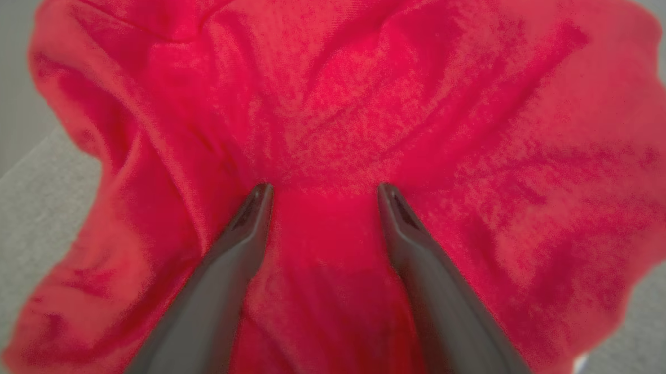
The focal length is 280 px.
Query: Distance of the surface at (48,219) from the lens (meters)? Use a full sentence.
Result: Relative to the camera, the surface at (48,219) sits at a depth of 0.114 m.
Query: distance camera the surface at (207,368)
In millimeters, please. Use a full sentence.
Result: The surface at (207,368) is at a depth of 57 mm.
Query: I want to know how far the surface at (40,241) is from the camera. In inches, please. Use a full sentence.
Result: From the lens, the surface at (40,241) is about 4.4 in away.
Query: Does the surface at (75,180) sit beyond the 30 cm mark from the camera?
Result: no
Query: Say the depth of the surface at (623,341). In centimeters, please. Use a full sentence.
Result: The distance from the camera to the surface at (623,341) is 9.3 cm.
